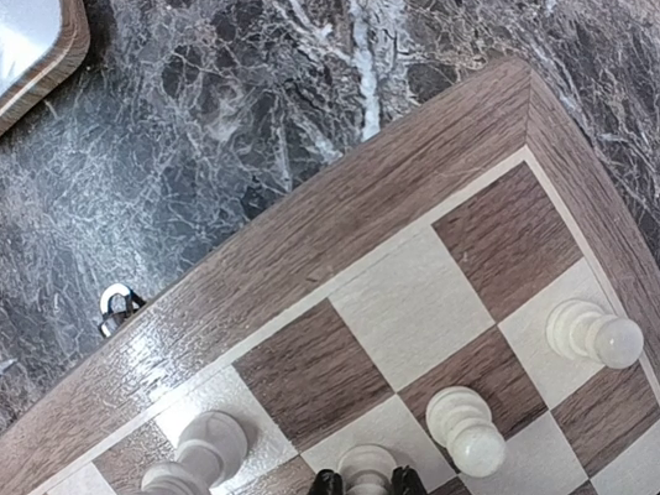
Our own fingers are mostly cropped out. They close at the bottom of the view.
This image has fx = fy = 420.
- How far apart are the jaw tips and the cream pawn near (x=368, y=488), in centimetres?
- 0.9cm
